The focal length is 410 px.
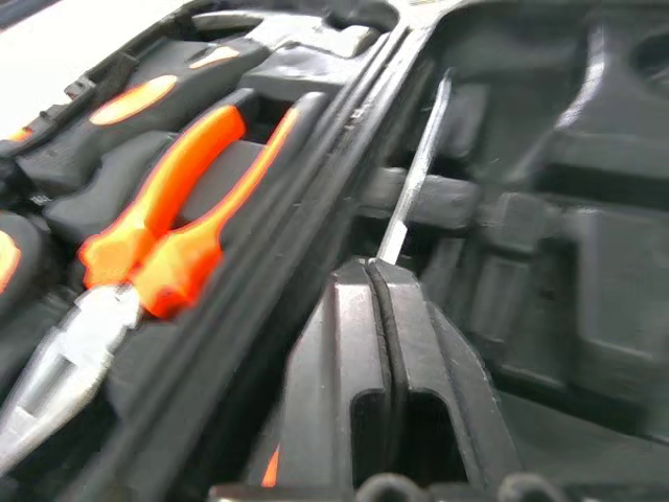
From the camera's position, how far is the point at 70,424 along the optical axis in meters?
0.096

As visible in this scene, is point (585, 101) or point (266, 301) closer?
point (266, 301)

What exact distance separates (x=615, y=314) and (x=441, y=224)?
0.046m

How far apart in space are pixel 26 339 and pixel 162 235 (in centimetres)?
4.5

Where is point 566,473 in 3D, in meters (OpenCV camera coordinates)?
(0.047, 0.046, 0.084)

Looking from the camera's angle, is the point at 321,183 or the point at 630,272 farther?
the point at 321,183

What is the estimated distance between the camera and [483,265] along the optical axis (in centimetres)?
11.0

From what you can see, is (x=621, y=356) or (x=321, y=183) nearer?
(x=621, y=356)

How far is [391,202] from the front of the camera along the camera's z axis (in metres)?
0.125

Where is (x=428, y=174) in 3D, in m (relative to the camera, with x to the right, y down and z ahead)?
(0.030, -0.025, 0.133)

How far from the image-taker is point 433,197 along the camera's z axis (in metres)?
0.121

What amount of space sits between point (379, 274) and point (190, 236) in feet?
0.203

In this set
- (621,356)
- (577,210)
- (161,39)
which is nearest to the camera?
(621,356)

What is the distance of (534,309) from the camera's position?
100 mm

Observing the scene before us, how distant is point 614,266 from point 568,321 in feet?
0.059

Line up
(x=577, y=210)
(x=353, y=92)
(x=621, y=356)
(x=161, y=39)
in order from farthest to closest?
(x=161, y=39) → (x=353, y=92) → (x=577, y=210) → (x=621, y=356)

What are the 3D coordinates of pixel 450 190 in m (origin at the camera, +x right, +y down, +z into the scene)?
(0.034, -0.018, 0.122)

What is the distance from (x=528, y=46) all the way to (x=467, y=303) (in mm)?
128

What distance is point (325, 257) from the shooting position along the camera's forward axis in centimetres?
11.6

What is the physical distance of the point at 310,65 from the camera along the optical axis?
178 mm

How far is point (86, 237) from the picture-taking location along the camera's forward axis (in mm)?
134

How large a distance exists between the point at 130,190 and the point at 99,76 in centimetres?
9.3

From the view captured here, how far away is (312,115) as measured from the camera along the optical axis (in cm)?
14.7
